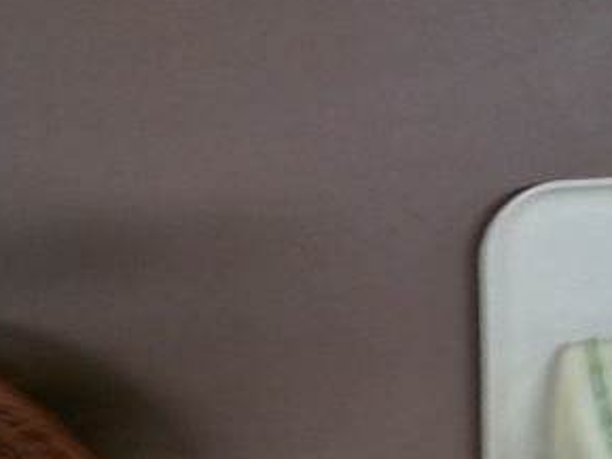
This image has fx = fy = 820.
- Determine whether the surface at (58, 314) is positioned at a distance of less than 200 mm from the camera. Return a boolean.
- False
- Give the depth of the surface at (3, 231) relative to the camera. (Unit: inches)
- Approximately 15.4 in.
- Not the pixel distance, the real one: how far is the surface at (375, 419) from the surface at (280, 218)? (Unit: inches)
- Approximately 4.3 in.
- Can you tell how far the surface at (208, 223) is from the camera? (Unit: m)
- Approximately 0.387 m.
